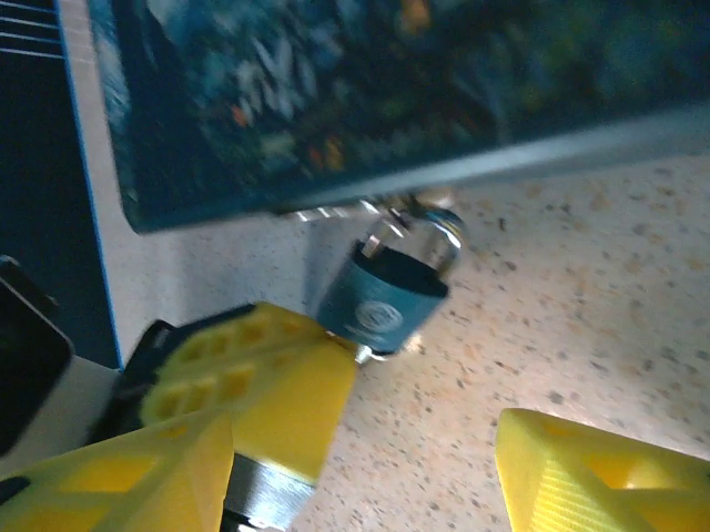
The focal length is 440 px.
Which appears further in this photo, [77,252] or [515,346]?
[77,252]

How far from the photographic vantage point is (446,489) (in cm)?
15.0

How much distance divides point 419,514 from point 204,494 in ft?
0.362

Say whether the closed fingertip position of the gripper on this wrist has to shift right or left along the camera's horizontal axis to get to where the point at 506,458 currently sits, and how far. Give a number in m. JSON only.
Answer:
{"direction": "right", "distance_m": 0.029}

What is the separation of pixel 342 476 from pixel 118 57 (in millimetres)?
183

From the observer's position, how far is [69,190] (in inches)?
23.01

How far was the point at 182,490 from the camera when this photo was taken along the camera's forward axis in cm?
7.0

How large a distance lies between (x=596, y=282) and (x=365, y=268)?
5.5cm

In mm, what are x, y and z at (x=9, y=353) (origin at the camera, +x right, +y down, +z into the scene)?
(-102, 24, 126)

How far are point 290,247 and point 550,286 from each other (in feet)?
0.403

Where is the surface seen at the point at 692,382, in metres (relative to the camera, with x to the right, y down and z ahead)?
(0.071, 0.024, 0.090)

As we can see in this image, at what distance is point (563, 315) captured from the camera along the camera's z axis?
109 mm

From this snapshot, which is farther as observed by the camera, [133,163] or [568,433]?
[133,163]

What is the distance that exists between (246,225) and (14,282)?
0.372 feet

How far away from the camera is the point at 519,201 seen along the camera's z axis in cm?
11.3

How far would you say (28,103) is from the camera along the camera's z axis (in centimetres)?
55.2

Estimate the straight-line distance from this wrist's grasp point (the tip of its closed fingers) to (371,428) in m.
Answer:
0.089

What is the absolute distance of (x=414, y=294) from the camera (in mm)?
98

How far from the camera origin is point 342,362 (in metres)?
0.119

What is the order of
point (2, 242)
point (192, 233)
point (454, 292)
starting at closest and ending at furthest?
1. point (454, 292)
2. point (192, 233)
3. point (2, 242)

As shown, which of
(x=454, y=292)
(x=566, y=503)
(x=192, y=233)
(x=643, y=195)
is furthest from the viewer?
(x=192, y=233)

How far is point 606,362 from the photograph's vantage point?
10.3cm

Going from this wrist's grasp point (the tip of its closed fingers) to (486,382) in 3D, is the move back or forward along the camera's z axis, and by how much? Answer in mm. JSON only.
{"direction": "forward", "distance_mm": 37}

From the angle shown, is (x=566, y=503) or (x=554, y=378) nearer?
(x=566, y=503)

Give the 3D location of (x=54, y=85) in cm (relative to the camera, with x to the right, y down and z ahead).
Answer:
(-40.0, -24.5, 57.0)

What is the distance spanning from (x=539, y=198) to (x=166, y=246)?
302mm

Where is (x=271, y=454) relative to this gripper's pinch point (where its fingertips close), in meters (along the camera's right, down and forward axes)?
(-0.023, 0.012, 0.015)
